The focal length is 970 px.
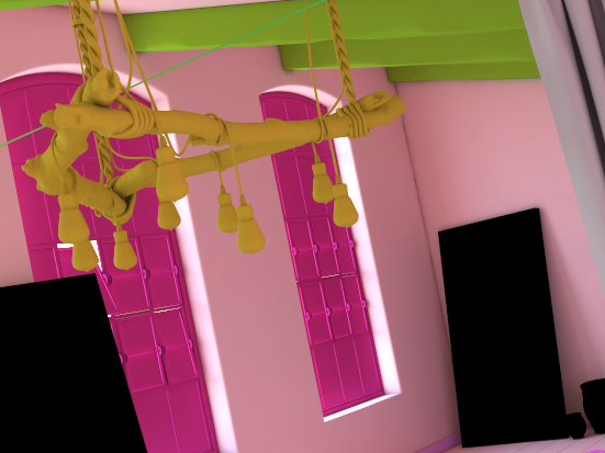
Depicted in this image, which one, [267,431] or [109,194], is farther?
[267,431]

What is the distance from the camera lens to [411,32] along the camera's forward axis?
593 centimetres

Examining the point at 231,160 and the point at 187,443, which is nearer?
the point at 231,160

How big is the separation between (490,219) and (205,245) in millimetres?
3312

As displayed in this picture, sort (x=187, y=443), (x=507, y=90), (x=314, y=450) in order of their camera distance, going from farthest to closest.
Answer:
(x=507, y=90) > (x=314, y=450) > (x=187, y=443)

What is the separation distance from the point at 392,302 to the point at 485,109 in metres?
2.16

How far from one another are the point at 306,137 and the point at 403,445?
19.3 feet

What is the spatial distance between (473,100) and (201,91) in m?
3.11

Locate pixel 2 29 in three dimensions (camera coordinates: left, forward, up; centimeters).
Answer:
(196, 665, 130)

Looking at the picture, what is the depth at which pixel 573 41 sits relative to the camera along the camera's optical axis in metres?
3.06

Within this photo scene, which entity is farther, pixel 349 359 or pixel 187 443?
pixel 349 359

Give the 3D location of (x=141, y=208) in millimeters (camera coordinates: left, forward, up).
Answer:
(1218, 7538, 131)

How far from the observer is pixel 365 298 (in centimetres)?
948

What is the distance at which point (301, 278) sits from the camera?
8.81 meters

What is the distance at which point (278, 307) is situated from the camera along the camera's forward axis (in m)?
8.17

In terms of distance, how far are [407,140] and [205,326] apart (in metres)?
3.68

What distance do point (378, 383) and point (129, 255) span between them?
5410 mm

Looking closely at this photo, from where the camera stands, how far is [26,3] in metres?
5.03

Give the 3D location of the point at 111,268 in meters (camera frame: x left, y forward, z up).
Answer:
(1.38, 7.20, -0.31)

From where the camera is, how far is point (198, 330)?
7653mm

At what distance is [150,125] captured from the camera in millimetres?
3149

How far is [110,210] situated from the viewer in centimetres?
446

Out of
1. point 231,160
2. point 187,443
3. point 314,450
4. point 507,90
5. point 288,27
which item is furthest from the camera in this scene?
point 507,90
